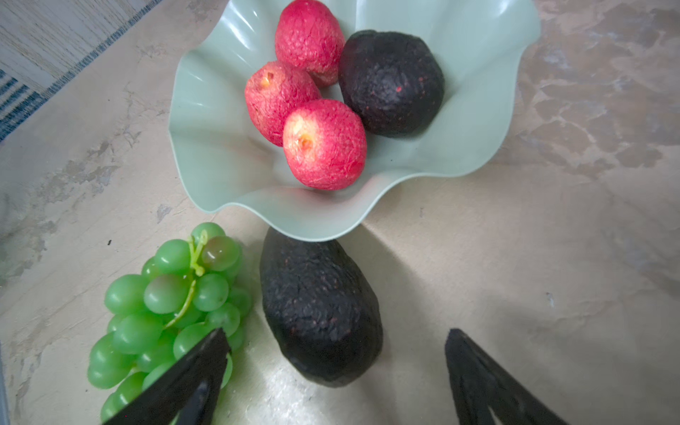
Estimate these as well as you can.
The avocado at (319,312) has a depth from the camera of 10 cm.
